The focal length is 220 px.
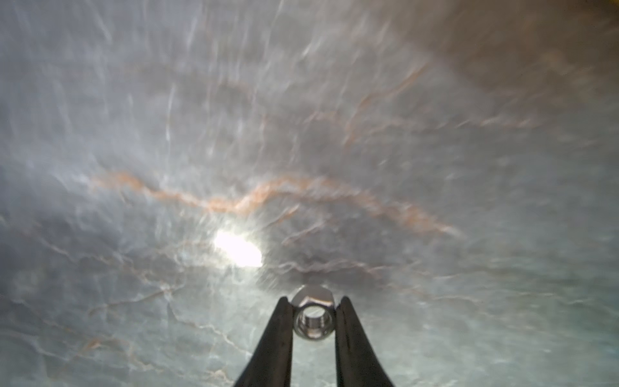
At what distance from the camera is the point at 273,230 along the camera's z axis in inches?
3.98

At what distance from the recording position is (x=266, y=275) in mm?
105

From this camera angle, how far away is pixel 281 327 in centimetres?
7.7

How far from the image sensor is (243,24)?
0.085 metres

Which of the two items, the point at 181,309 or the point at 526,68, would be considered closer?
the point at 526,68

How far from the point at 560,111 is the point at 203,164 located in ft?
0.507

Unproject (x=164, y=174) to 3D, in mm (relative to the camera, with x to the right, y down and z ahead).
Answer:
(-65, -6, 97)

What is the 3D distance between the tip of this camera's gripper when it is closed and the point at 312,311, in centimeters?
1.1

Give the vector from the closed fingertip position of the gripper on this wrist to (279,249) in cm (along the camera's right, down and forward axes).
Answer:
(-1.6, -2.4, 0.8)

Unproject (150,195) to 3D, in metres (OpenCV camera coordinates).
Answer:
(-0.073, 0.003, 0.098)

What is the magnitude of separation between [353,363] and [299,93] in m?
0.090

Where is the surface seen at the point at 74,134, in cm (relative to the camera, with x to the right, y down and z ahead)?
(-10.2, -2.2, 9.3)

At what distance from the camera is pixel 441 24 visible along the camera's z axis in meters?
0.085

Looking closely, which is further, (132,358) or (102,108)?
(132,358)

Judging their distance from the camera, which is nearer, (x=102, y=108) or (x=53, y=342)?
(x=102, y=108)

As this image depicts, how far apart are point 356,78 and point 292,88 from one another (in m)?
0.027

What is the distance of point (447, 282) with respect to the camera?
4.18 inches

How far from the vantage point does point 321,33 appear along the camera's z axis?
0.086m

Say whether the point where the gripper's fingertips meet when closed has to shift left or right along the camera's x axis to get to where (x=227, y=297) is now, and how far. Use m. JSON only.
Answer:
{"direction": "left", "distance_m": 0.042}

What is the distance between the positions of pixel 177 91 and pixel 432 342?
0.539ft

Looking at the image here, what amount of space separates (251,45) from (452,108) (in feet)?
0.283

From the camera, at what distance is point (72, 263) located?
0.105 m

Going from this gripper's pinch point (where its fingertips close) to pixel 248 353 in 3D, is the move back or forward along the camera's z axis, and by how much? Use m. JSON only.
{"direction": "forward", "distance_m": 0.018}

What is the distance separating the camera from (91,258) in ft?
0.341

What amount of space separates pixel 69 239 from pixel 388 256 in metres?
0.151
